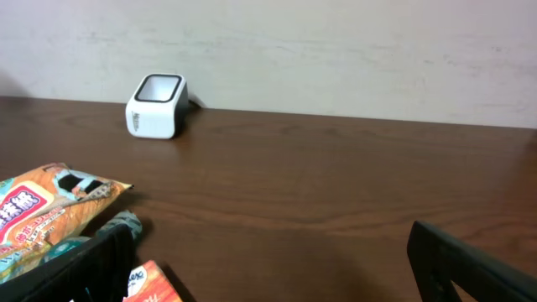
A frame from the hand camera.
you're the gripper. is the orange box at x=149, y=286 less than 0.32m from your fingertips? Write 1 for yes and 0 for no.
1
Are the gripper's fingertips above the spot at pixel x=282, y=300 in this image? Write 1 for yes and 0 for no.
1.
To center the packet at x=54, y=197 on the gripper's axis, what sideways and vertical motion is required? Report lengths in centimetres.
It's 22.4cm left and 9.2cm down.
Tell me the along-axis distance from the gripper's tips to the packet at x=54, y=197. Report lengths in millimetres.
Around 164mm to go.
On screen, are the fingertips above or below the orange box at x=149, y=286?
In the photo, the fingertips are above the orange box at x=149, y=286.
